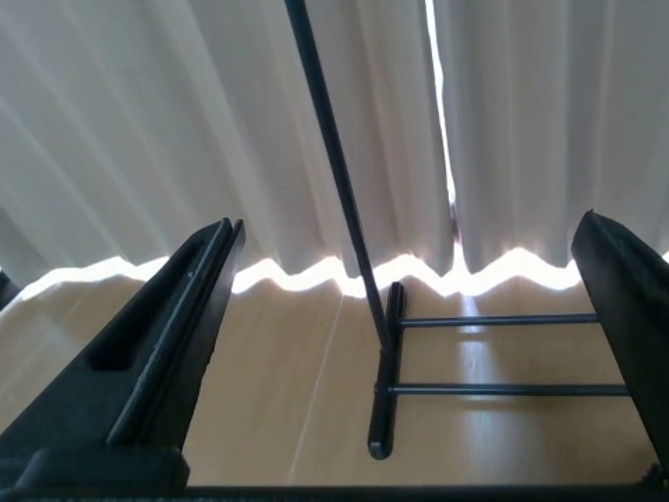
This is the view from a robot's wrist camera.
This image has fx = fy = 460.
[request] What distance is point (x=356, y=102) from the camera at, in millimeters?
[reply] It's roughly 931 millimeters from the lens.
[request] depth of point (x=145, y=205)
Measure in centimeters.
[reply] 128.9 centimeters.
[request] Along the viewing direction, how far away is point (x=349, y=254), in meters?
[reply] I'd estimate 1.175 meters.
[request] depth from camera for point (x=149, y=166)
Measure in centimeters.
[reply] I'd estimate 118.3 centimeters.
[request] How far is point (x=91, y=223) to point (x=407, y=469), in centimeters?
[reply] 112.9 centimeters
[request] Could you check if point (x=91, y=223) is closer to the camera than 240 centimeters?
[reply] yes
